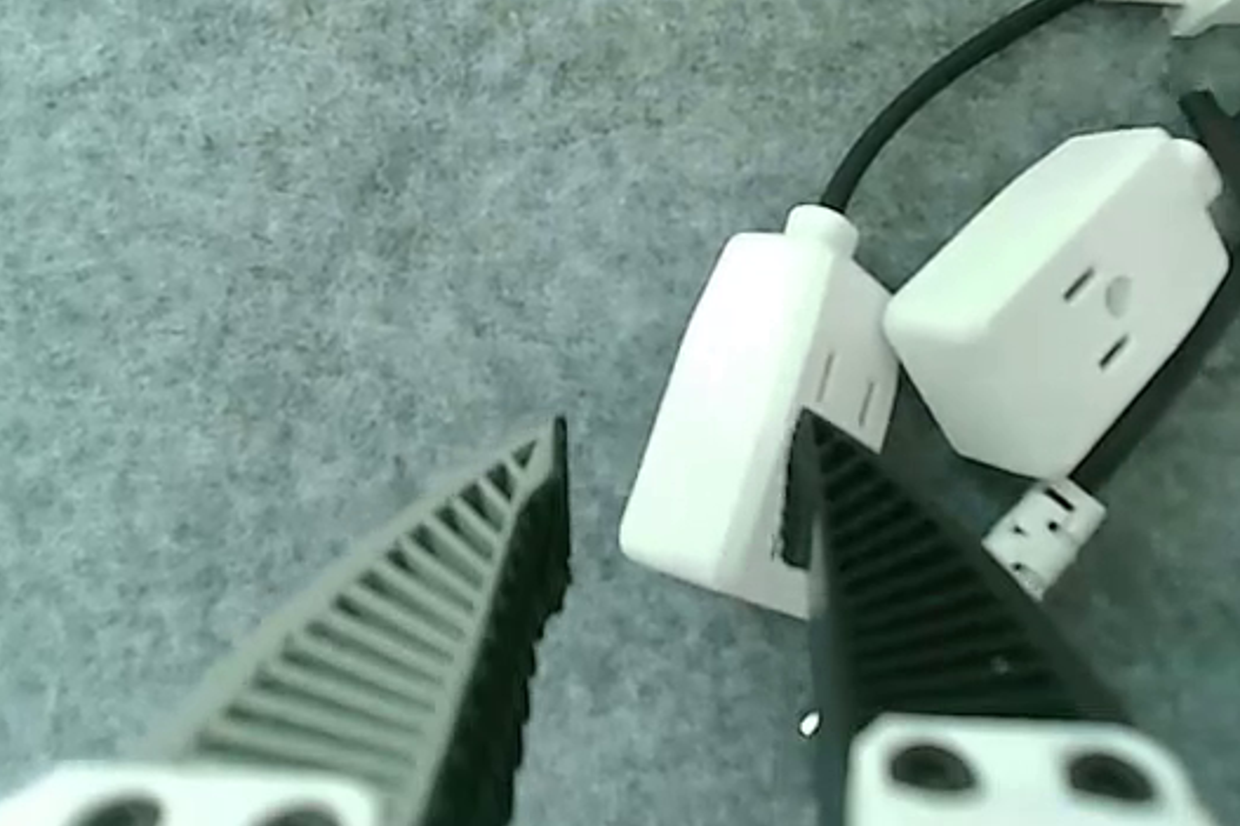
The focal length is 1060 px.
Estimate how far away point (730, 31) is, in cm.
18.7
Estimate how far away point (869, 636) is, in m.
0.09
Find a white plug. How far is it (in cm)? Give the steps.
Pixel: (1034, 328)
Endpoints: (940, 425), (1206, 159)
Apparent span = sqrt((1206 - 940)**2 + (425 - 159)**2) = 376 px
Real span ~ 5.6 cm
Distance = focal length * real span / apparent span = 1060 * 5.6 / 376 = 15.8 cm
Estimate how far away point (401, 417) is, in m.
0.17
